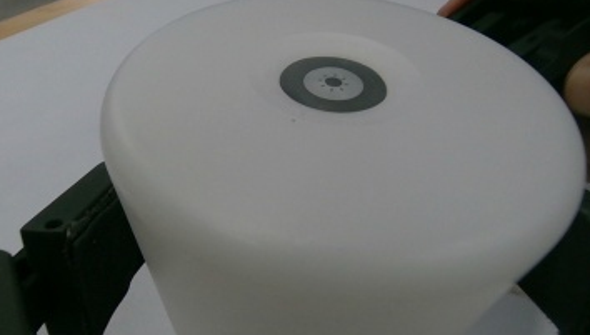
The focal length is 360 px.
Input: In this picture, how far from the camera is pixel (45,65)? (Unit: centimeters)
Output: About 27.9 cm
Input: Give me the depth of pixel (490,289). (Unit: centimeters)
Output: About 5.2 cm
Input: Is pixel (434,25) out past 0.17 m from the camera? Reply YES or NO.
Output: NO
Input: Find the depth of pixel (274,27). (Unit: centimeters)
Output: About 8.2 cm
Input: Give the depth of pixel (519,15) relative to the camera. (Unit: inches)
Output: About 5.5 in
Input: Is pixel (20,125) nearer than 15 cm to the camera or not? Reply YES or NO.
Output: NO
